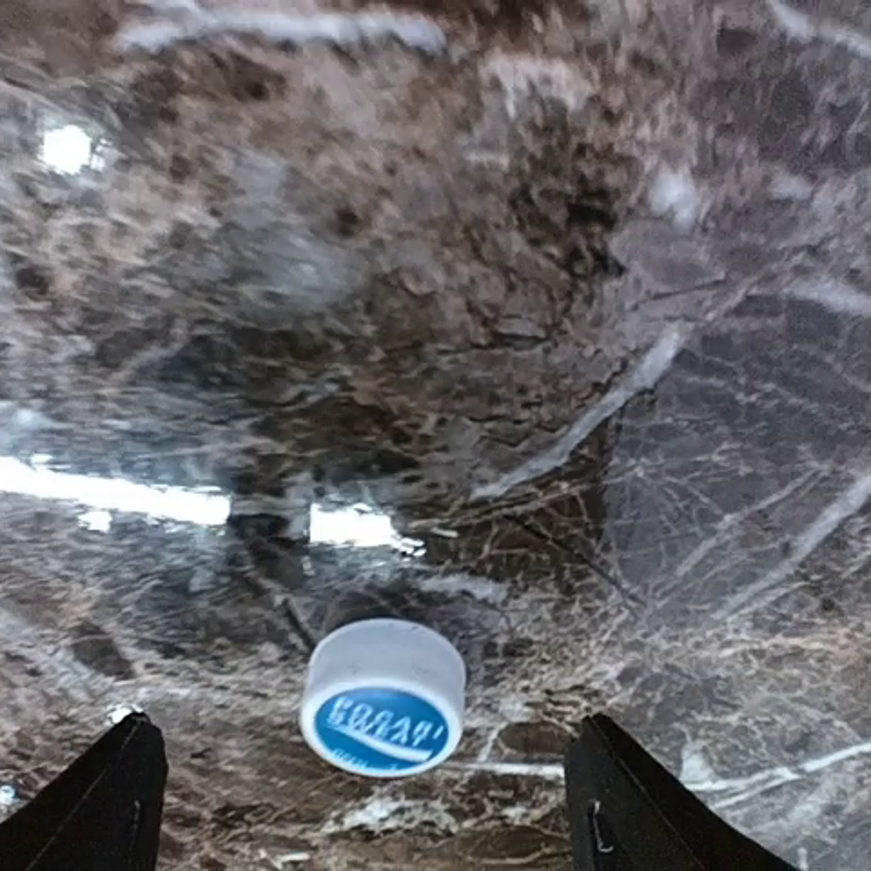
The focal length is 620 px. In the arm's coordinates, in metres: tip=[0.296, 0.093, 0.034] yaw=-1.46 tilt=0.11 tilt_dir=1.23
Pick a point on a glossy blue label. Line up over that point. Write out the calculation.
Glossy blue label: pixel (380, 730)
Where the gripper would land: (372, 718)
Error right in the picture ≈ 0.002 m
Error up in the picture ≈ -0.003 m
Picture right, in the arm's axes = (cos(yaw), sin(yaw)) = (cos(-1.46), sin(-1.46)) = (0.111, -0.994)
Picture up, in the arm's axes = (-sin(yaw), cos(yaw)) = (0.994, 0.111)
Move = error right × picture right + error up × picture up = 0.002 × (0.111, -0.994) + (-0.003) × (0.994, 0.111) = (-0.003, -0.002) m
Goal = tip + move = (0.296, 0.093) + (-0.003, -0.002) = (0.293, 0.091) m
Length of the move = √((-0.003)² + (-0.002)²) = 0.004 m
Lined up to begin with (within 0.02 m)? 0.004 < 0.02, so yes
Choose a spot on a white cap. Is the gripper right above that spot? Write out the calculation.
White cap: pixel (385, 681)
Where the gripper would land: (372, 718)
Error right in the picture ≈ 0.002 m
Error up in the picture ≈ 0.009 m
Picture right, in the arm's axes = (cos(yaw), sin(yaw)) = (cos(-1.46), sin(-1.46)) = (0.111, -0.994)
Picture up, in the arm's axes = (-sin(yaw), cos(yaw)) = (0.994, 0.111)
Move = error right × picture right + error up × picture up = 0.002 × (0.111, -0.994) + 0.009 × (0.994, 0.111) = (0.009, -0.001) m
Goal = tip + move = (0.296, 0.093) + (0.009, -0.001) = (0.305, 0.092) m
Length of the move = √(0.009² + (-0.001)²) = 0.009 m
Lined up (within 0.02 m)? 0.009 < 0.02, so yes
